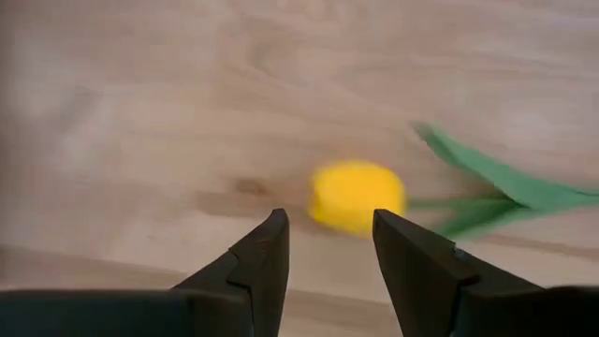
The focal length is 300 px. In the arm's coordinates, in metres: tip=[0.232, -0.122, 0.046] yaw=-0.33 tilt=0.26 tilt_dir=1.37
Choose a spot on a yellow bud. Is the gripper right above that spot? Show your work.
Yellow bud: at (357, 195)
Where the gripper would land: (326, 208)
Gap right in the image ≈ 0.014 m
Gap up in the image ≈ 0.006 m
Image right, in the arm's axes = (cos(yaw), sin(yaw)) = (cos(-0.33), sin(-0.33)) = (0.946, -0.324)
Image up, in the arm's axes = (-sin(yaw), cos(yaw)) = (0.324, 0.946)
Move = gap right × image right + gap up × image up = 0.014 × (0.946, -0.324) + 0.006 × (0.324, 0.946) = (0.015, 0.001) m
Goal = tip + move = (0.232, -0.122) + (0.015, 0.001) = (0.247, -0.121) m
Distance to move = √(0.015² + 0.001²) = 0.015 m
Lined up (within 0.02 m)? 0.015 < 0.02, so yes
